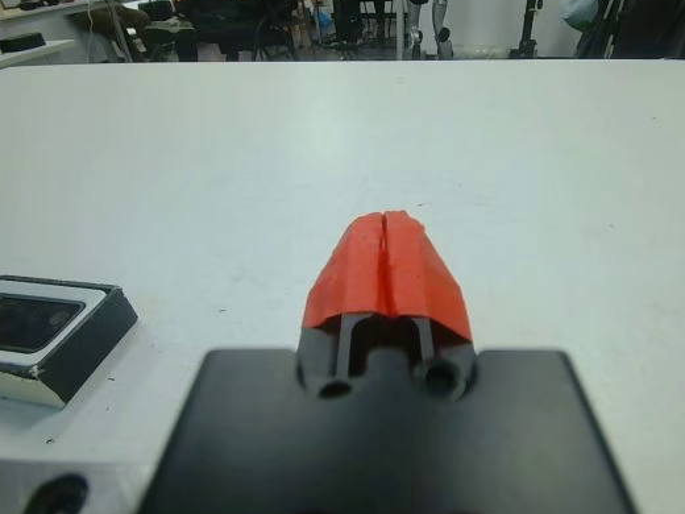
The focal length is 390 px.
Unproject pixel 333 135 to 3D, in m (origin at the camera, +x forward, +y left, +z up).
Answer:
(0.386, 0.008, 0.119)

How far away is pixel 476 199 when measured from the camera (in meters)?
0.261

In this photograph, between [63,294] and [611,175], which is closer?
[63,294]

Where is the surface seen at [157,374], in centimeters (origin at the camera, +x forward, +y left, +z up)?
(16.9, 7.5, -4.8)

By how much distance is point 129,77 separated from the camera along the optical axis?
675 mm

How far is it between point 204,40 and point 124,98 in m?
2.186

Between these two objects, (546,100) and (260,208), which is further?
(546,100)

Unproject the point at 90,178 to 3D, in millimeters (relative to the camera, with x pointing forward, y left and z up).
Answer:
(344, 206, 64)

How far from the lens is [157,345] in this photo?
183 mm

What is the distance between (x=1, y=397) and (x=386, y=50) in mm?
3507

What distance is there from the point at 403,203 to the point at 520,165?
11.1 cm

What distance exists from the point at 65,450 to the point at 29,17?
2771 millimetres

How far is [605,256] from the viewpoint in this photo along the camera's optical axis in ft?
0.656

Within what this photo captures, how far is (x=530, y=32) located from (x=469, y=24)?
21.08 inches

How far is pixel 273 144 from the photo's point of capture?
14.83 inches

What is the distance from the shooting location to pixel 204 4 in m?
2.303

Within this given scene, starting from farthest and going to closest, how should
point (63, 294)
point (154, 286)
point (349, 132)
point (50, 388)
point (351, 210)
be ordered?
point (349, 132)
point (351, 210)
point (154, 286)
point (63, 294)
point (50, 388)

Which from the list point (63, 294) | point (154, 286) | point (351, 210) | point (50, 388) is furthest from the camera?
point (351, 210)

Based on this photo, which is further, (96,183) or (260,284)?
(96,183)

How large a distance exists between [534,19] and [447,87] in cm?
273.9

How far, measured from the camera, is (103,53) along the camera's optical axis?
8.992ft

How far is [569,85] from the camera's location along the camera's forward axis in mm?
473

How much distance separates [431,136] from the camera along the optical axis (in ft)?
1.194
